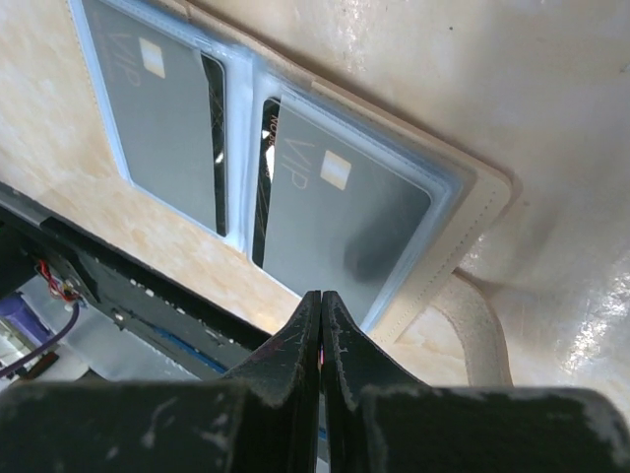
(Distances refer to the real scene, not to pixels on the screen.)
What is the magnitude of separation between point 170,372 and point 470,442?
47.6 cm

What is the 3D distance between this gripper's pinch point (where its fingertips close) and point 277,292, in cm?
6.6

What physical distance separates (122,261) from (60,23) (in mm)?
215

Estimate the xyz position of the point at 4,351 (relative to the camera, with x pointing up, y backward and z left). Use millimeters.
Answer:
(-331, -1254, 895)

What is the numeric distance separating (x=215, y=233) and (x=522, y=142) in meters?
0.138

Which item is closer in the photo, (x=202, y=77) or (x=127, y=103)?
(x=202, y=77)

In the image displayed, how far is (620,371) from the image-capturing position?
0.120 m

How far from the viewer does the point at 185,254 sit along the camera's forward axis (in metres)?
0.249

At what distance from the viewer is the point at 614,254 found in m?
0.099

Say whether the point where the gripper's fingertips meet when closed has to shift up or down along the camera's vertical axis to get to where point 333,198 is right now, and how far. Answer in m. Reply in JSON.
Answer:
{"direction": "up", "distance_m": 0.033}

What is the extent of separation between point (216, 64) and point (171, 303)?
23.3 cm

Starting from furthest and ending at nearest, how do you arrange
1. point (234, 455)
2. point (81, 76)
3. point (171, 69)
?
point (81, 76) > point (171, 69) > point (234, 455)

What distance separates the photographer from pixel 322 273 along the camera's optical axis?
16.6 centimetres

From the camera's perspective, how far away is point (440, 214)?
113 mm

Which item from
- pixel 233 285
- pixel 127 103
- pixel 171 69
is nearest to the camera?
pixel 171 69

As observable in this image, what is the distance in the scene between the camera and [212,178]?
168 mm

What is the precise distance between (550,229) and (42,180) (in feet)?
1.081

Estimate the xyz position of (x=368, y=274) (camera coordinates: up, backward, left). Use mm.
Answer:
(-13, -150, -19)

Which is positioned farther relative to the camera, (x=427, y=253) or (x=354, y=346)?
(x=427, y=253)

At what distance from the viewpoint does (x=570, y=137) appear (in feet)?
0.289

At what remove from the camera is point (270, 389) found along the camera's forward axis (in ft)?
0.229

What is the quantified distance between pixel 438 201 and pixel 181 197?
0.122 meters

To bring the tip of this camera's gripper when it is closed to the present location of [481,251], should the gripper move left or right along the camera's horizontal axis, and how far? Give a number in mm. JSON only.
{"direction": "right", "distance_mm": 46}

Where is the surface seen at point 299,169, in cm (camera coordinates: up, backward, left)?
(2.1, -13.3, 0.5)

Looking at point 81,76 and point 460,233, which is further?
point 81,76

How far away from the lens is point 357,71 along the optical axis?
108 millimetres

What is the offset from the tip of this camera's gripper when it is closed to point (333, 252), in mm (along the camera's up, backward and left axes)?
(16, -4, -4)
